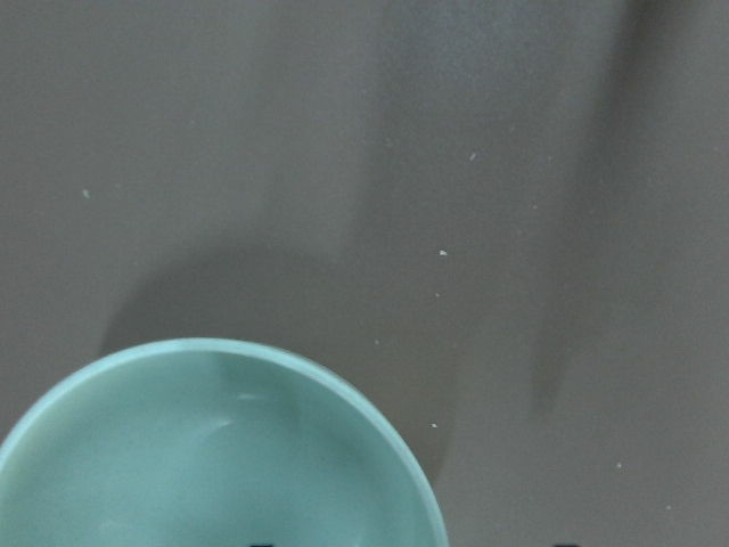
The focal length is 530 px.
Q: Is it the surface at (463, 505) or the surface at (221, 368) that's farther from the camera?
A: The farther one is the surface at (463, 505).
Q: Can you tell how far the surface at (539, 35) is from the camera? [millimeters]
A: Approximately 191 mm.
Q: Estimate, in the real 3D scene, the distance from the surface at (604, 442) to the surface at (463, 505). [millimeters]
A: I'd say 57 mm.
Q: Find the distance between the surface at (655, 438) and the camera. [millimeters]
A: Its depth is about 194 mm.
